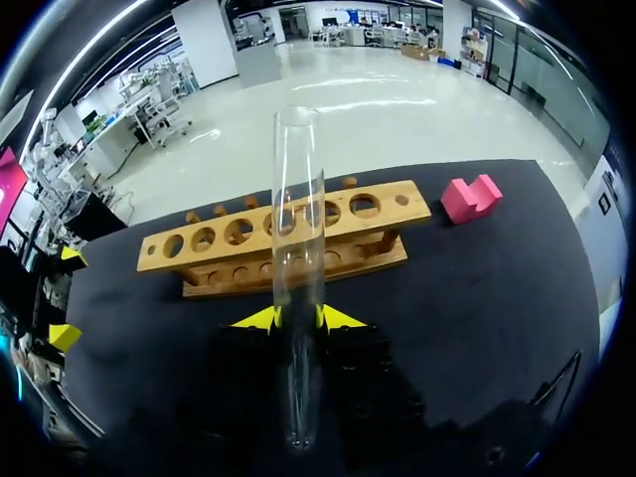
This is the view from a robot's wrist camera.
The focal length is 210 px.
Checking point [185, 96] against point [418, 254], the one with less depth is point [418, 254].
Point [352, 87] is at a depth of 2.30 m.
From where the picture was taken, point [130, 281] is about 0.22 m away.
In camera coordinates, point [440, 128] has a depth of 1.65 m.
